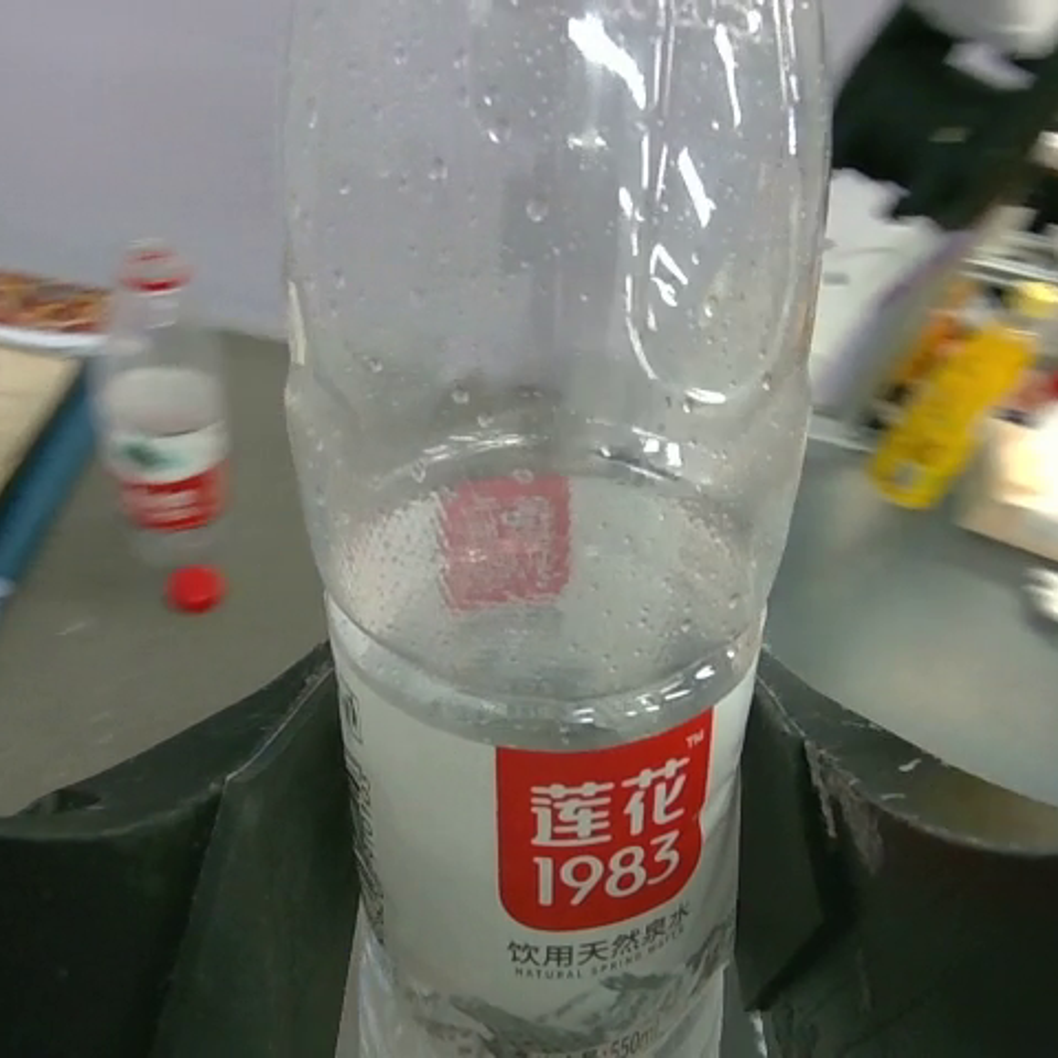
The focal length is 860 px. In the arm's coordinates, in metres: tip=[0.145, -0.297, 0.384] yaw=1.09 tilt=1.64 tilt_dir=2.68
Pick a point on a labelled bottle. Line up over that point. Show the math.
Labelled bottle: at (556, 203)
Where the gripper would land: (541, 641)
Offset right in the image: about -0.015 m
Offset up in the image: about -0.018 m (measured parallel to the ground, though from here the point appears above the landing spot)
Image right, in the arm's axes = (cos(yaw), sin(yaw)) = (cos(1.09), sin(1.09)) = (0.462, 0.887)
Image up, in the arm's axes = (-sin(yaw), cos(yaw)) = (-0.887, 0.462)
Move = offset right * image right + offset up * image up = -0.015 * (0.462, 0.887) + (-0.018) * (-0.887, 0.462) = (0.009, -0.022) m
Goal = tip + move = (0.145, -0.297) + (0.009, -0.022) = (0.154, -0.319) m
Distance to move = sqrt(0.009^2 + (-0.022)^2) = 0.024 m
Lined up to begin with (within 0.02 m)? 0.024 >= 0.02, so no
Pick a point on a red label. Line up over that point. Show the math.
Red label: at (600, 827)
Where the gripper would land: (541, 641)
Offset right in the image: about -0.001 m
Offset up in the image: about -0.051 m
Image right, in the arm's axes = (cos(yaw), sin(yaw)) = (cos(1.09), sin(1.09)) = (0.462, 0.887)
Image up, in the arm's axes = (-sin(yaw), cos(yaw)) = (-0.887, 0.462)
Move = offset right * image right + offset up * image up = -0.001 * (0.462, 0.887) + (-0.051) * (-0.887, 0.462) = (0.045, -0.024) m
Goal = tip + move = (0.145, -0.297) + (0.045, -0.024) = (0.190, -0.321) m
Distance to move = sqrt(0.045^2 + (-0.024)^2) = 0.051 m
Lined up to begin with (within 0.02 m)? 0.051 >= 0.02, so no
